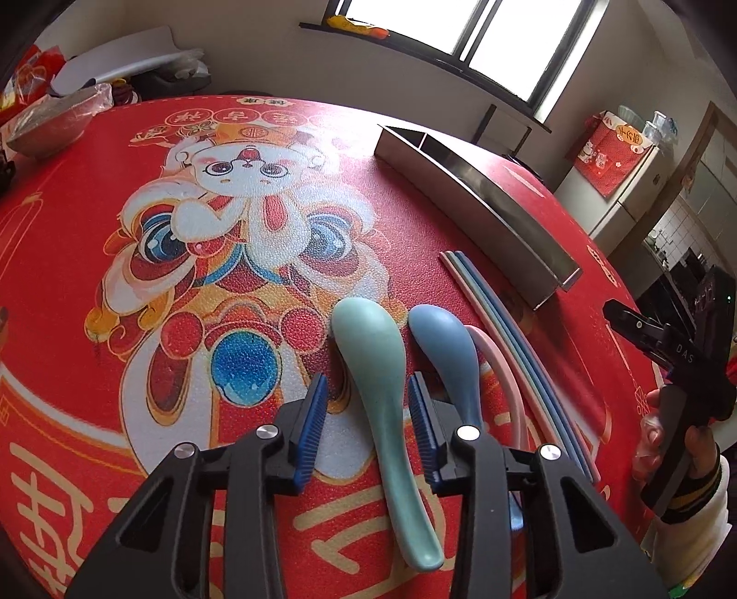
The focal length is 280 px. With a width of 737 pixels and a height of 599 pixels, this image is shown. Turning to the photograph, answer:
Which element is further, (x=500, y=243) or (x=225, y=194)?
(x=500, y=243)

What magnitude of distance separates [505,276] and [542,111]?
73.61 inches

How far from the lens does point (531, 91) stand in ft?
3.92

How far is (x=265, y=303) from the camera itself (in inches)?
5.91

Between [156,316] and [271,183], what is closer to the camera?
[156,316]

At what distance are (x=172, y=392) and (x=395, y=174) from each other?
0.999ft

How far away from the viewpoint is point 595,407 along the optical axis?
0.607 ft

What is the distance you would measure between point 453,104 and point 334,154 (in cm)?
126.9

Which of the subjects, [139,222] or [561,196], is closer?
[139,222]

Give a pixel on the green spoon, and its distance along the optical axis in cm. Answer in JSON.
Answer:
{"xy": [377, 368], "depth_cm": 12.9}

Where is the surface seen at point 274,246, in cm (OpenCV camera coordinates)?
(-6.0, -4.0, 17.7)

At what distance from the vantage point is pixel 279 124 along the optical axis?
1.037 ft

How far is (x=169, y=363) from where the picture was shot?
0.11 meters

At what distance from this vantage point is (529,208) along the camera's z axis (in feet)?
1.40

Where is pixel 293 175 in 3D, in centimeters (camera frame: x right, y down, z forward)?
(-6.8, -12.2, 23.9)

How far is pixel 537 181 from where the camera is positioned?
2.062 feet

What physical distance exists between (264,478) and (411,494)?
0.249ft

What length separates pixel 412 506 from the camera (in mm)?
100
